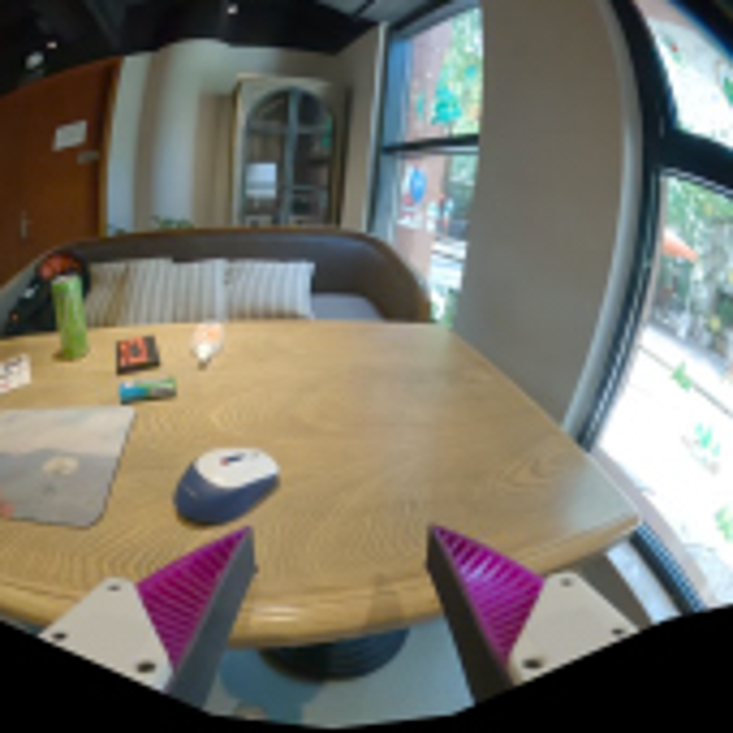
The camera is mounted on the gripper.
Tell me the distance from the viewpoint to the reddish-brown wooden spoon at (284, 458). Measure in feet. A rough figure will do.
not visible
Give a pixel on the arched glazed doorway, and its distance along the optical axis in feet.
(286, 148), 8 ft
